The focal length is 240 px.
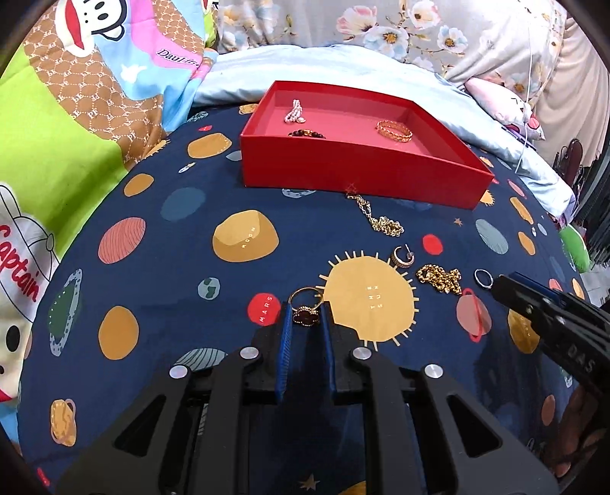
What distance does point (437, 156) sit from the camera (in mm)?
272

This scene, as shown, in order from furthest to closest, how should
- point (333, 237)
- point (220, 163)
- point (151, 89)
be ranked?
point (151, 89) → point (220, 163) → point (333, 237)

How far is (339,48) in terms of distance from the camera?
0.788 m

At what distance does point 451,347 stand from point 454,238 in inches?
4.00

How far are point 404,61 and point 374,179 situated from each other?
3.794ft

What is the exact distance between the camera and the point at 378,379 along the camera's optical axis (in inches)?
2.38

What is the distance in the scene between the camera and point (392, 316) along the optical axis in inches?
5.23

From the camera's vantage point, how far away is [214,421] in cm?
4.3

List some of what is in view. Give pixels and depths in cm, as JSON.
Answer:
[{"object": "navy planet-print bedsheet", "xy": [160, 244], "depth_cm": 15.0}]

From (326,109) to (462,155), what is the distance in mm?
231

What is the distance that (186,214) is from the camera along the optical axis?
0.559 ft

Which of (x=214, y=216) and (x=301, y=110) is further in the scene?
(x=301, y=110)

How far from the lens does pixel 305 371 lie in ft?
0.357

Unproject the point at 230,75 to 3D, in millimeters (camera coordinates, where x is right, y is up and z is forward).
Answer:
(-152, 352, 369)

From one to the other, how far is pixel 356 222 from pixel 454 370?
0.129 metres

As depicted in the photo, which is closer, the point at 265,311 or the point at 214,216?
the point at 265,311

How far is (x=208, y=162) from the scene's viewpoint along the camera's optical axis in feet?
0.727

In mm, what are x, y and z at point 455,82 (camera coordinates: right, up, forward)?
(777, 850, 794)
